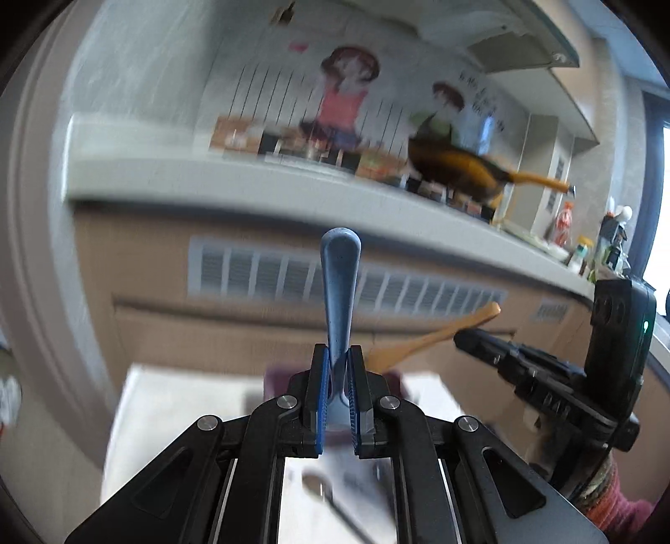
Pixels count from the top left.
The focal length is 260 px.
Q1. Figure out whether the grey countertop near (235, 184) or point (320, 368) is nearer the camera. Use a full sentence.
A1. Looking at point (320, 368) and the grey countertop near (235, 184), what sits nearer the lens is point (320, 368).

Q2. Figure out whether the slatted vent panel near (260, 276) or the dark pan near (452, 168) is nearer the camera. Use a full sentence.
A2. Looking at the dark pan near (452, 168) and the slatted vent panel near (260, 276), what sits nearer the lens is the slatted vent panel.

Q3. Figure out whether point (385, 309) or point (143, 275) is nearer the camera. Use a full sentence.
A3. Looking at point (143, 275) and point (385, 309), what sits nearer the lens is point (143, 275).

